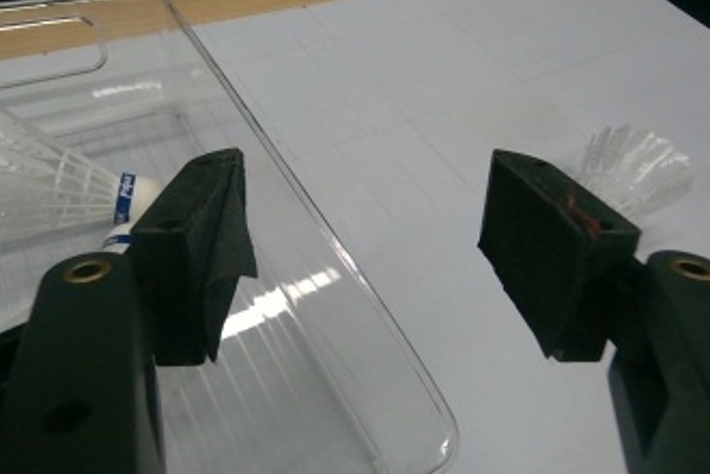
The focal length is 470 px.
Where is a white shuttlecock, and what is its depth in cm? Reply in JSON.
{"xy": [635, 173], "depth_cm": 26.6}
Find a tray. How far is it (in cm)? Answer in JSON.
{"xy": [315, 399], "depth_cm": 20.5}
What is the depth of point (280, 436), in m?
0.194
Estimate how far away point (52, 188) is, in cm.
20.0
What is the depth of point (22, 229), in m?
0.204
